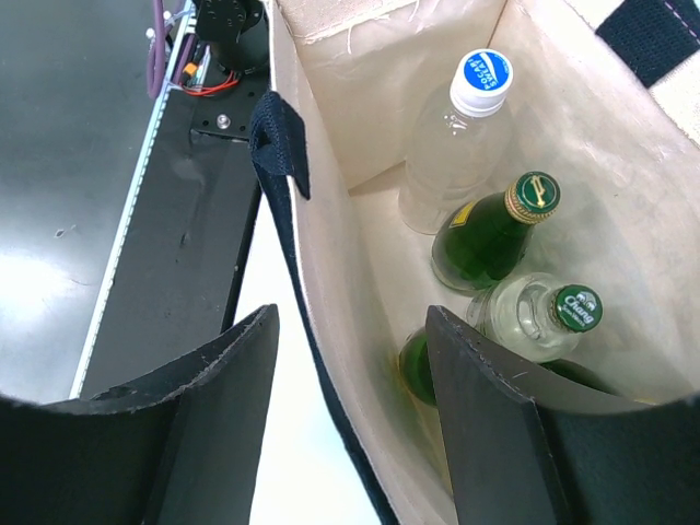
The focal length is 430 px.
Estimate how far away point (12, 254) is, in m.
0.42
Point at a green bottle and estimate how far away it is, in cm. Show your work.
Pixel: (479, 243)
Opposite edges: (470, 203), (522, 255)
Span in pixels = √((522 − 470)² + (255 − 203)²) = 74 px
Real span ≈ 5.0 cm
Distance from the camera = focal length × real span ÷ span in pixels = 430 × 5.0 ÷ 74 = 29.1 cm
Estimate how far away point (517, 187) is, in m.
0.24
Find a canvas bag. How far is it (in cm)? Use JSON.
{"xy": [604, 98], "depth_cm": 21.4}
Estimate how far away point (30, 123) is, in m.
0.45
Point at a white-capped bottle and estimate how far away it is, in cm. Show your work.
Pixel: (461, 136)
Opposite edges: (417, 122), (497, 160)
Span in pixels = √((497 − 417)² + (160 − 122)²) = 89 px
Real span ≈ 5.9 cm
Distance from the camera = focal length × real span ÷ span in pixels = 430 × 5.9 ÷ 89 = 28.5 cm
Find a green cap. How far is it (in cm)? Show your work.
Pixel: (576, 306)
Opposite edges: (552, 308), (602, 308)
Span in pixels = 602 − 552 = 50 px
Real span ≈ 2.7 cm
Distance from the camera = focal length × real span ÷ span in pixels = 430 × 2.7 ÷ 50 = 23.2 cm
